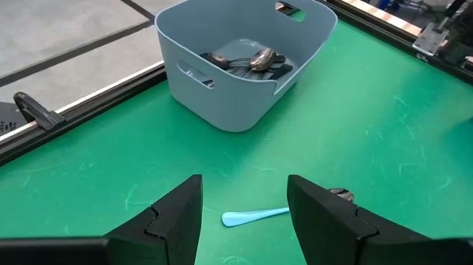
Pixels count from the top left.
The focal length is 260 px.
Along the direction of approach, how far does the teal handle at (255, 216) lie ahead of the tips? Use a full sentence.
The remaining forward travel before the fingers are even with the teal handle at (255, 216) is 16.1 cm.

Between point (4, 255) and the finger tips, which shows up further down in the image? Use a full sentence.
Point (4, 255) is further down in the image.

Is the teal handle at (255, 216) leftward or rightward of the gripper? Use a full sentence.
For alignment with the teal handle at (255, 216), the direction of travel is right.

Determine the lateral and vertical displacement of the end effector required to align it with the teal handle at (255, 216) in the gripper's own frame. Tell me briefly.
Move 2.9 cm to the right and 13.3 cm down.

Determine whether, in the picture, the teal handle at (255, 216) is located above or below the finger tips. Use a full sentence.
In the picture, the teal handle at (255, 216) is below the finger tips.

